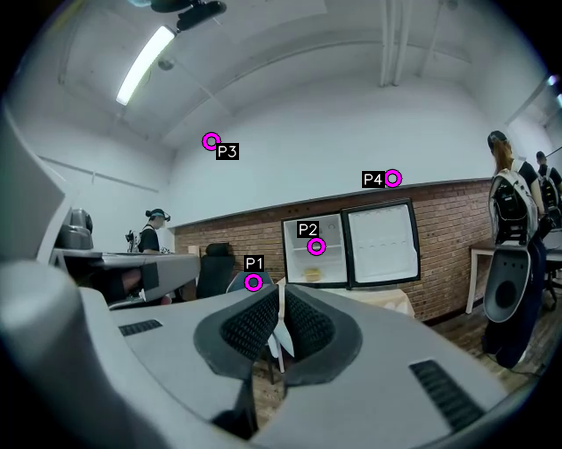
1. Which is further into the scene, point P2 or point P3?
point P3
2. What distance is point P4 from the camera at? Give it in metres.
0.95
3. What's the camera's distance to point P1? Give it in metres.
1.14
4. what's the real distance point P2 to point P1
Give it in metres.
0.65
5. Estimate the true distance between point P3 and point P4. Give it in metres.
2.50
